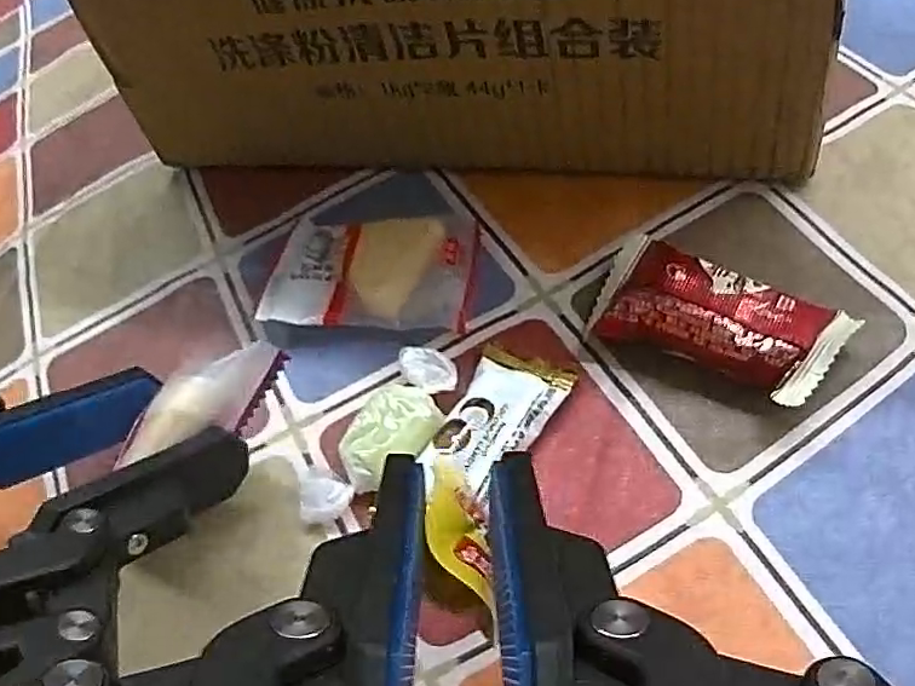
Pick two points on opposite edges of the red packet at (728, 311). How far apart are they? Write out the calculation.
Physical size ≈ 2.4 cm
Endpoints: (706, 370), (743, 275)
Apparent size = √((743 − 706)² + (370 − 275)²) = 102 px
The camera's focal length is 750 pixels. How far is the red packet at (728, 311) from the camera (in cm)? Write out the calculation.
Distance = focal length × physical size / apparent size = 750 × 2.4 / 102 = 17.6 cm
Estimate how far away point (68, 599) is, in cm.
10.3
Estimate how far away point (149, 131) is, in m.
0.254
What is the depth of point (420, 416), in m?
0.176
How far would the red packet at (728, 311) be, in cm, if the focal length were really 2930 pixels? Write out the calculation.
Distance = focal length × physical size / apparent size = 2930 × 2.4 / 102 = 68.9 cm
